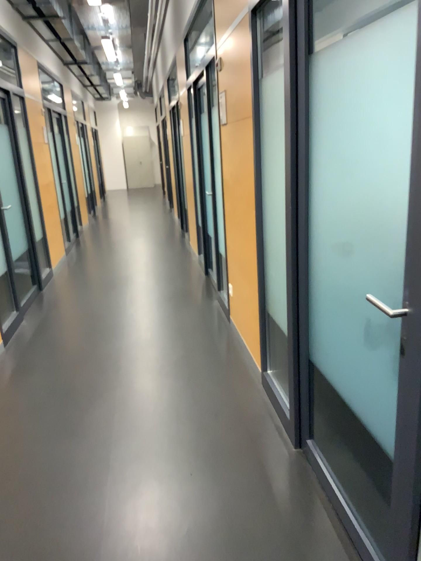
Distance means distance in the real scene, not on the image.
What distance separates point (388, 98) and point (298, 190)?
745 mm

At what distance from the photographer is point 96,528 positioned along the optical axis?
73.1 inches

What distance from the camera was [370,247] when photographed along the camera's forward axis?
1379 millimetres

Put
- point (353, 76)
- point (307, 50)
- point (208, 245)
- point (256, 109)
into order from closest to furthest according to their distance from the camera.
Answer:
point (353, 76) → point (307, 50) → point (256, 109) → point (208, 245)

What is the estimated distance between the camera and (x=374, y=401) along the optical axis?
1.46 metres

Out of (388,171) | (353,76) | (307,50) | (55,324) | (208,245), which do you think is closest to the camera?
(388,171)

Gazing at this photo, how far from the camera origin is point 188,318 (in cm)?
402

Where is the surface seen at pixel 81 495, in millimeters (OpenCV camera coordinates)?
(-555, 956, 2031)

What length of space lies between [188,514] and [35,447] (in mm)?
945

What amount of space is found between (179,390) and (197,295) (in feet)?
5.83

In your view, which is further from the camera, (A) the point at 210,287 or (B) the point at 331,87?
(A) the point at 210,287

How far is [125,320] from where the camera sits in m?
4.03

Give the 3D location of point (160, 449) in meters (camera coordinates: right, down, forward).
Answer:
(-0.24, 0.86, 2.31)

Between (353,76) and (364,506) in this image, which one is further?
(364,506)

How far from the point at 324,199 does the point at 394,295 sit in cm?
59

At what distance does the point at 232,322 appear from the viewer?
3506 mm

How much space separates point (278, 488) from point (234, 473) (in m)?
0.21

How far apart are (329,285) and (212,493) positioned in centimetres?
102

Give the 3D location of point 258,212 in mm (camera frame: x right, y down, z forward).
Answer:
(291, -366, 2781)

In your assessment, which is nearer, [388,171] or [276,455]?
[388,171]

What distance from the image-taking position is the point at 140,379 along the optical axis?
301 cm

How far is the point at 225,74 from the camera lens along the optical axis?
3193mm

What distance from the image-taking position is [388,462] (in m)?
1.81
